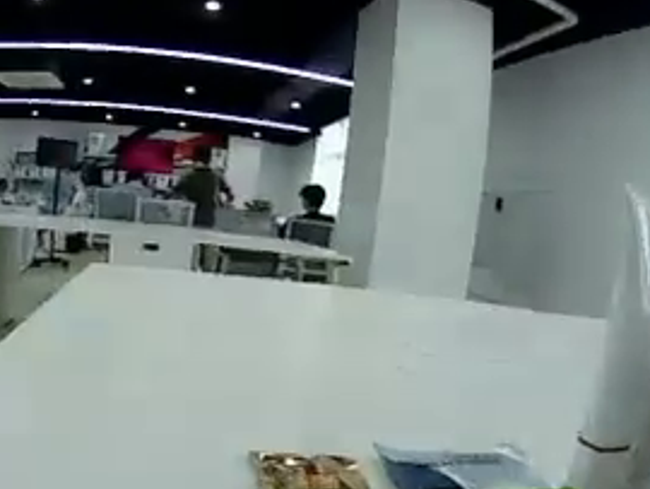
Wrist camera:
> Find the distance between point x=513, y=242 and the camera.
Approximately 333.5cm.
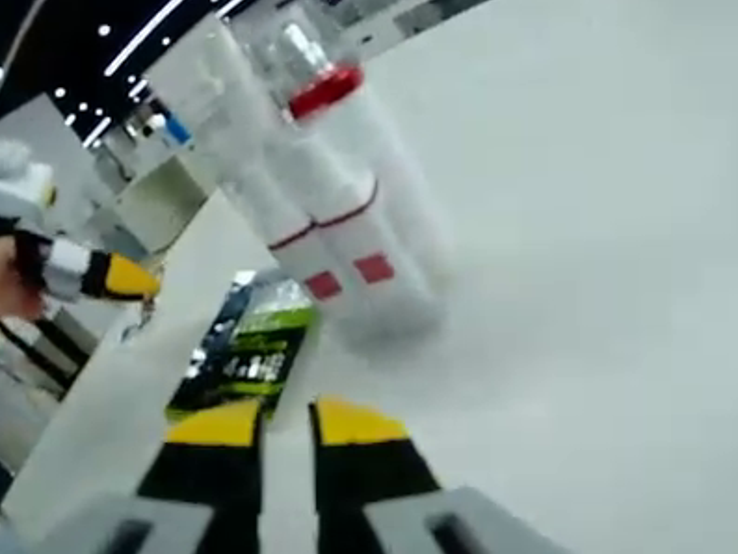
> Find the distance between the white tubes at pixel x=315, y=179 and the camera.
Approximately 15.5cm.
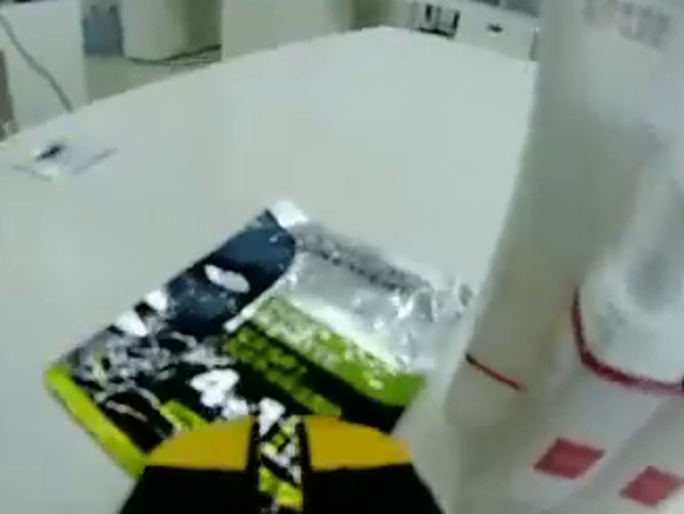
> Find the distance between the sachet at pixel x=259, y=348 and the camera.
Approximately 17.0cm.
